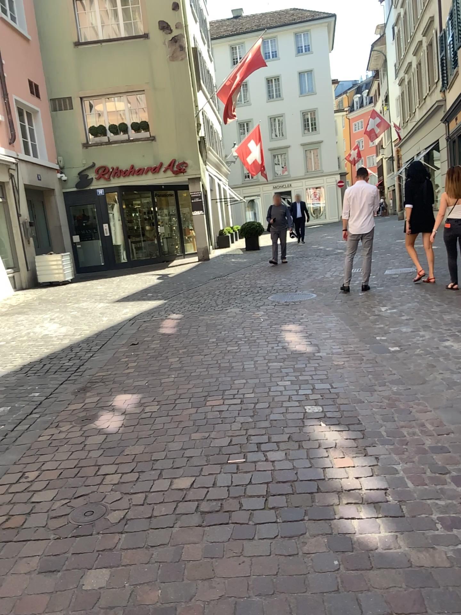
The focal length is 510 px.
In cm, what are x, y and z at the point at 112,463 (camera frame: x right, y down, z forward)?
(-65, 87, 283)

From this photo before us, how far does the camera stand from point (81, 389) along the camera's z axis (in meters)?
4.22

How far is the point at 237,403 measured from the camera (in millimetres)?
3537

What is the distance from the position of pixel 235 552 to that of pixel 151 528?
414mm

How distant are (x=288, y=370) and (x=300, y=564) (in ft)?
7.75

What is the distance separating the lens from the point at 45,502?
251 centimetres

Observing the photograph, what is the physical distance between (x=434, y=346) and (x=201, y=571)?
332 cm

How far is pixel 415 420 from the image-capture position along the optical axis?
120 inches

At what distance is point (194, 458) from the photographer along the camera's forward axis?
2.78m

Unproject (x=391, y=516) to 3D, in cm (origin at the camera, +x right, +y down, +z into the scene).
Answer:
(66, 87, 211)

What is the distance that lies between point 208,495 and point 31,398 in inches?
90.0

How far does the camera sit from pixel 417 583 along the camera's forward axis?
173 cm

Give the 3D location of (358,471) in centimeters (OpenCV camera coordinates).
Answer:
(61, 80, 249)

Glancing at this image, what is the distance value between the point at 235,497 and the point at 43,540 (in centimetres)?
84

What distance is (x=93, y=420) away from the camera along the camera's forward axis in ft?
11.5

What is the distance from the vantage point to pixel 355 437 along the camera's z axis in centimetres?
286

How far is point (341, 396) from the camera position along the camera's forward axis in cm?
351
